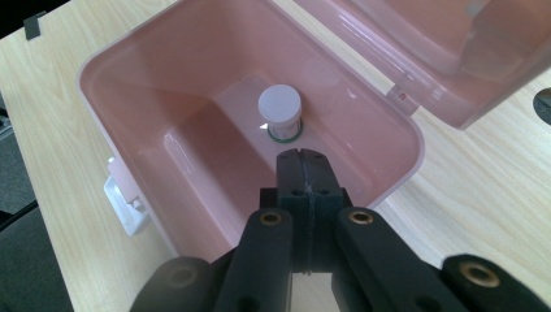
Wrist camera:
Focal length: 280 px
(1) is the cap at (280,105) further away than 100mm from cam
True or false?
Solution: True.
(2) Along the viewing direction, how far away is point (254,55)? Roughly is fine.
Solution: Around 317mm.
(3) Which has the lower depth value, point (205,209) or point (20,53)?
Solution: Point (205,209).
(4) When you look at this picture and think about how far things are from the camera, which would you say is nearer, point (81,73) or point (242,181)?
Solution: Point (81,73).
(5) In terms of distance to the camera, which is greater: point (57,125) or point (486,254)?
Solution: Point (57,125).
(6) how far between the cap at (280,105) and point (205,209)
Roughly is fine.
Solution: Around 132mm.
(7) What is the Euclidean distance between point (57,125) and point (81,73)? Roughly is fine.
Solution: Around 194mm.
